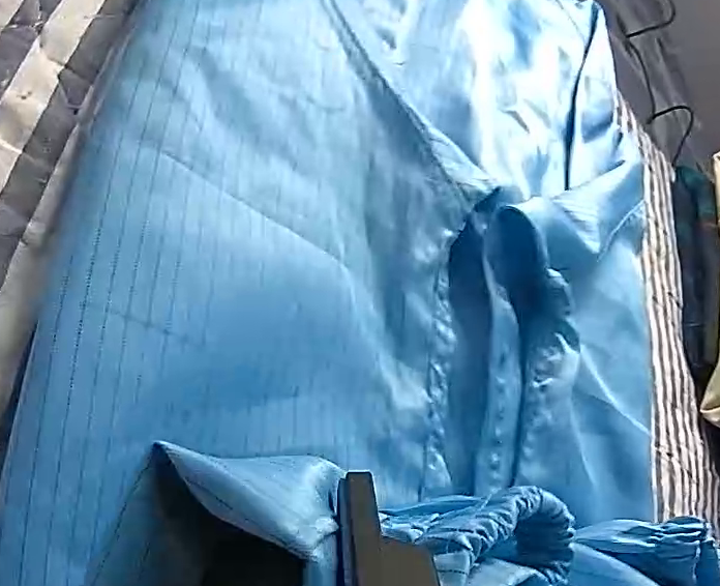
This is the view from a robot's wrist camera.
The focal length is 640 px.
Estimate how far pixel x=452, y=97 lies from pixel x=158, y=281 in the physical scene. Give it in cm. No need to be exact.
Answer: 17 centimeters
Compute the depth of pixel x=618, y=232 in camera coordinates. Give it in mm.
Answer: Depth: 350 millimeters.
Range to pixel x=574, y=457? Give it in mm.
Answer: Maybe 262 millimeters.
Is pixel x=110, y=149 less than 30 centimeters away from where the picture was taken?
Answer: yes
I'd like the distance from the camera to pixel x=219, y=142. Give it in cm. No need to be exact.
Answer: About 17 centimeters.
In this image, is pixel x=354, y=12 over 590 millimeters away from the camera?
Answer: no
